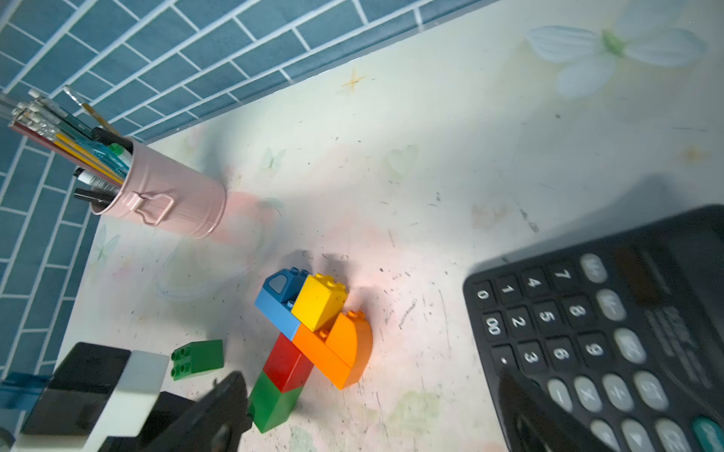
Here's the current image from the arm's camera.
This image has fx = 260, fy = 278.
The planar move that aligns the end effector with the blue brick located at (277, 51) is 0.134 m left and 0.146 m up.
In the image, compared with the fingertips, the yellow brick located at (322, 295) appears higher.
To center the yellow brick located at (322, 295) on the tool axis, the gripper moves 0.042 m left and 0.068 m down.
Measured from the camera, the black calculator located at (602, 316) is 0.161 m away.
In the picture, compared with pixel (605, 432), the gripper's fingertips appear higher.
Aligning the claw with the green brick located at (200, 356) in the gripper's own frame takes 0.196 m left and 0.165 m down.
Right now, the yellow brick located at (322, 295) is 0.150 m from the gripper tips.
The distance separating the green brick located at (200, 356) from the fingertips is 0.294 m.
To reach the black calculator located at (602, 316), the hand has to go right.
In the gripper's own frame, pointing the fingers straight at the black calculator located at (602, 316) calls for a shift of 0.148 m right and 0.027 m down.
